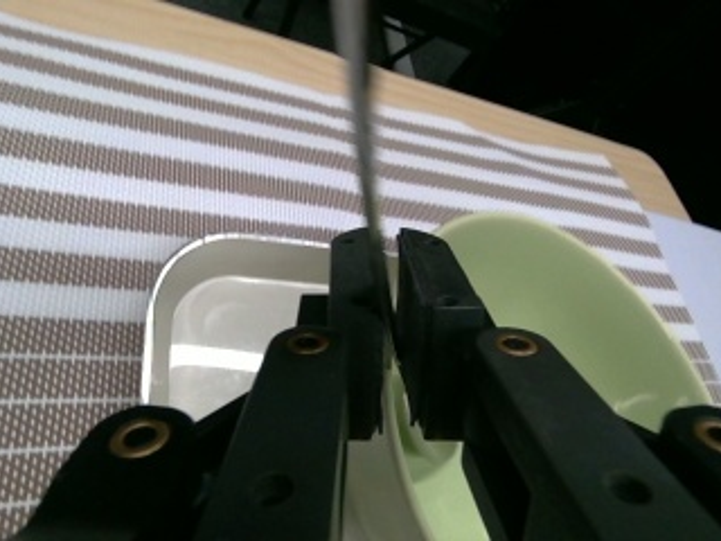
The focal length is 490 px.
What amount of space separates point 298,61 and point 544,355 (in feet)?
0.85

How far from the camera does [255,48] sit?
27.2 cm

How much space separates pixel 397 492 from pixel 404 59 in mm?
1491

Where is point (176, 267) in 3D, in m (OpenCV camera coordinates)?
(-0.057, -0.001, 0.150)

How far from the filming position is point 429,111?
319 millimetres

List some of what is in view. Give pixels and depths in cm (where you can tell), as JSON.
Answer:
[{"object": "small white square plate", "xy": [215, 327], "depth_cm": 16.1}, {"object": "pale green bowl", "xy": [564, 305], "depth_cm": 17.2}, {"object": "grey spoon", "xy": [359, 111]}]

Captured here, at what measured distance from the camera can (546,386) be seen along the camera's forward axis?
2.54 inches

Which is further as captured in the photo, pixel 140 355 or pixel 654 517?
pixel 140 355

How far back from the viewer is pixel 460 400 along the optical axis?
8.4 cm

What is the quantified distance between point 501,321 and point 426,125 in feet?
0.49

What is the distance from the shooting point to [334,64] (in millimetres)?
299

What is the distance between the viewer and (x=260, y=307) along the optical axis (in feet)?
0.56

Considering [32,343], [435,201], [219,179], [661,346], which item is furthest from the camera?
[435,201]

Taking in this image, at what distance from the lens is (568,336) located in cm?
17.6

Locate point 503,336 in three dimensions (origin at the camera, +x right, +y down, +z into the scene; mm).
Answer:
(22, 10, 76)

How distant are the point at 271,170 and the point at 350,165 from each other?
41mm

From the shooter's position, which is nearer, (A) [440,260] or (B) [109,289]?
(A) [440,260]

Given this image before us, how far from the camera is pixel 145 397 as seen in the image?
0.13 m
